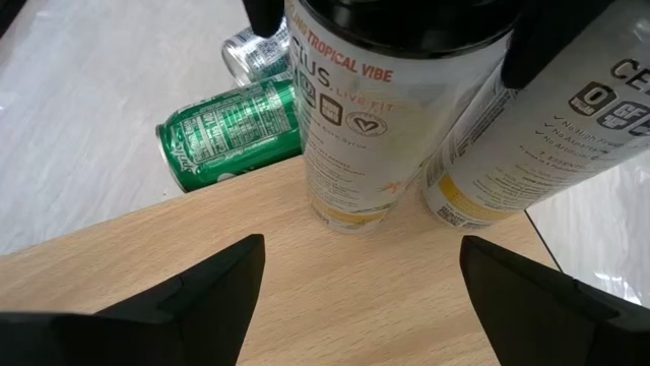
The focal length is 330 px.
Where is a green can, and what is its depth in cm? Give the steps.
Position in the image: (229, 135)
Endpoints: (219, 96), (244, 172)
Apparent size = √((244 - 219)² + (172 - 96)²) = 80 px
Actual size ≈ 5.3 cm
Depth = focal length × actual size / apparent size = 330 × 5.3 / 80 = 21.9 cm
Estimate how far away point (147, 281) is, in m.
0.193
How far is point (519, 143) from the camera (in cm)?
11.8
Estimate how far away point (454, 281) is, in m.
0.194
